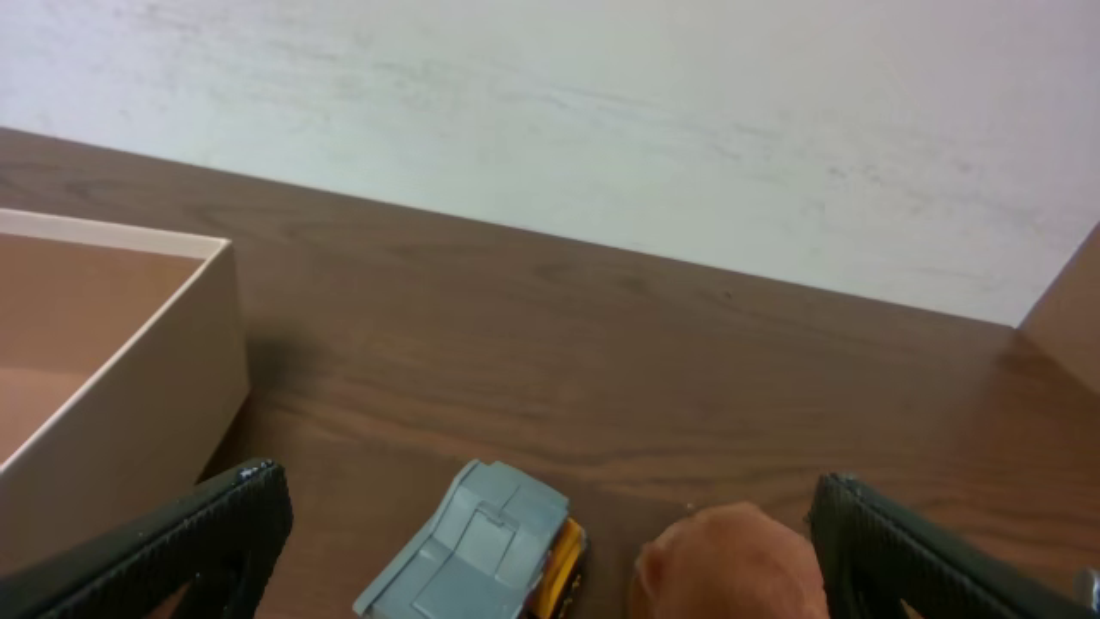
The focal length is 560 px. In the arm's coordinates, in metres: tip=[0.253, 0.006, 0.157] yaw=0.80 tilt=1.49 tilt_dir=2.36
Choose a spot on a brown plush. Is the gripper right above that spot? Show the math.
Brown plush: at (731, 568)
Where the gripper would land: below the image
Gap right in the image ≈ 0.080 m
Gap up in the image ≈ 0.067 m
Image right, in the arm's axes = (cos(yaw), sin(yaw)) = (cos(0.80), sin(0.80)) = (0.697, 0.717)
Image up, in the arm's axes = (-sin(yaw), cos(yaw)) = (-0.717, 0.697)
Move = gap right · image right + gap up · image up = 0.080 · (0.697, 0.717) + 0.067 · (-0.717, 0.697) = (0.008, 0.104) m
Target = tip + move = (0.253, 0.006) + (0.008, 0.104) = (0.261, 0.110) m
Length of the move = √(0.008² + 0.104²) = 0.104 m
Lined up (within 0.02 m)? 0.104 ≥ 0.02, so no
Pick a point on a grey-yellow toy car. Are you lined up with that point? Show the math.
Grey-yellow toy car: at (473, 551)
Where the gripper would land: below the image
Gap right in the image ≈ -0.014 m
Gap up in the image ≈ 0.065 m
Image right, in the arm's axes = (cos(yaw), sin(yaw)) = (cos(0.80), sin(0.80)) = (0.697, 0.717)
Image up, in the arm's axes = (-sin(yaw), cos(yaw)) = (-0.717, 0.697)
Move = gap right · image right + gap up · image up = -0.014 · (0.697, 0.717) + 0.065 · (-0.717, 0.697) = (-0.056, 0.035) m
Target = tip + move = (0.253, 0.006) + (-0.056, 0.035) = (0.197, 0.041) m
Length of the move = √((-0.056)² + 0.035²) = 0.066 m
Lined up (within 0.02 m)? 0.066 ≥ 0.02, so no
